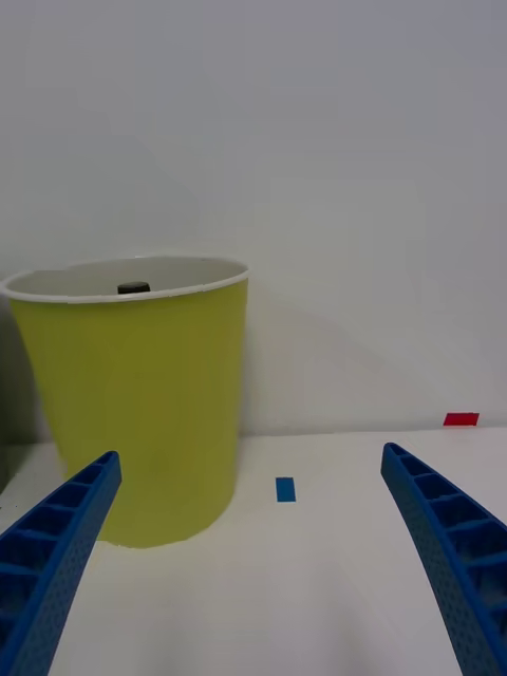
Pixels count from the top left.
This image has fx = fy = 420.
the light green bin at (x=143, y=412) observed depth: 31 cm
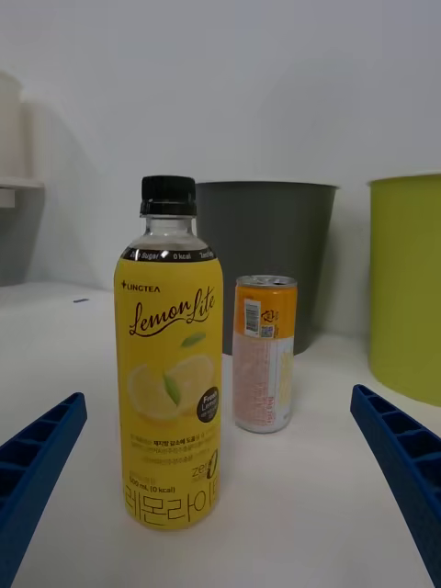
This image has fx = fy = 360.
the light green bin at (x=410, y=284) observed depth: 36 cm
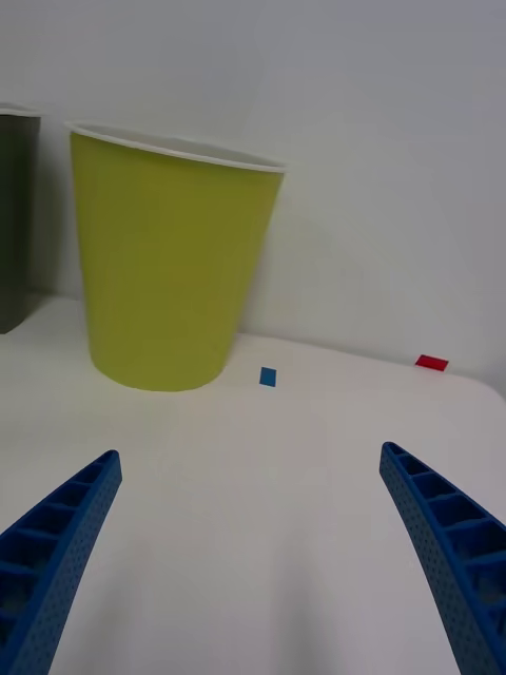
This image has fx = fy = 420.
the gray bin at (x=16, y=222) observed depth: 42 cm
